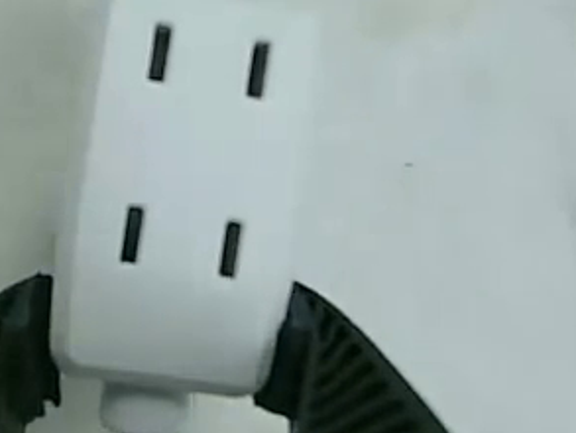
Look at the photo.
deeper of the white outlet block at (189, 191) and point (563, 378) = Point (563, 378)
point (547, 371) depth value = 165 millimeters
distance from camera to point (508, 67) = 166 millimeters
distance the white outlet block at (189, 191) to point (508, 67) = 74 millimeters
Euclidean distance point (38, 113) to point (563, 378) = 109 millimeters
